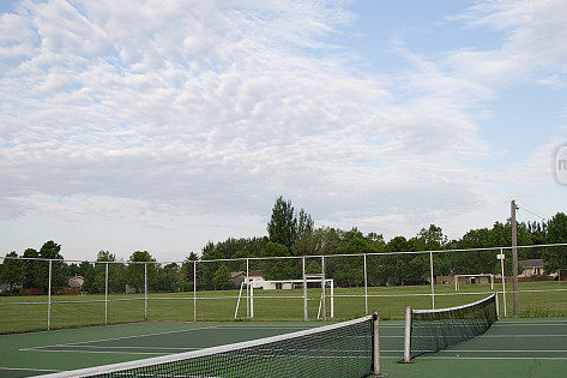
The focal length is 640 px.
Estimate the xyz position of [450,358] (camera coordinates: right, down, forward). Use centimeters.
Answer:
(335, 339, 1278)

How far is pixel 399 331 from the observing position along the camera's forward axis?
64.5ft

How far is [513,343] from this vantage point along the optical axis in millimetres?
15022

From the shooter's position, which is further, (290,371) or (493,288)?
(493,288)

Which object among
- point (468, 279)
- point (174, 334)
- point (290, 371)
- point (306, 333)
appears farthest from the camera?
point (468, 279)

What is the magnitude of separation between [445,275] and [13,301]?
58.7 feet

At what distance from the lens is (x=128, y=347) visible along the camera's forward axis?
17.9 meters

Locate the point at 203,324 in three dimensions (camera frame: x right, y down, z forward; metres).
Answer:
(-3.20, 5.49, 26.78)

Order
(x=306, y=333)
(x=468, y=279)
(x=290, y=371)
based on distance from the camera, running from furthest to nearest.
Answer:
(x=468, y=279) → (x=290, y=371) → (x=306, y=333)

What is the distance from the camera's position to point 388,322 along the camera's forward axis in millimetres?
23767

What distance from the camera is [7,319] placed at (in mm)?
35249

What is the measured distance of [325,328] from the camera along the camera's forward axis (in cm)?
1015

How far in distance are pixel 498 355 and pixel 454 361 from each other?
1276 mm

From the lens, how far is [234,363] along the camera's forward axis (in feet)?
42.9

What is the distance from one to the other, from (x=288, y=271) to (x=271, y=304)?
40.0 ft

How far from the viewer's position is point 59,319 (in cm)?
3086

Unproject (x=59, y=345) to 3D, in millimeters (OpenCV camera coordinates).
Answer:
(-6282, 4396, 19046)

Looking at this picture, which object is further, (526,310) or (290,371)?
(526,310)

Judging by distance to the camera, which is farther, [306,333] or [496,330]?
[496,330]

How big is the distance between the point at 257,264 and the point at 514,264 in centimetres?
1666

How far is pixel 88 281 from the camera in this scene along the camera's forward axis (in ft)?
100

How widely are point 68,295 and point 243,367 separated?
1747 centimetres

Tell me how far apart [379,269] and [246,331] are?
1006 cm
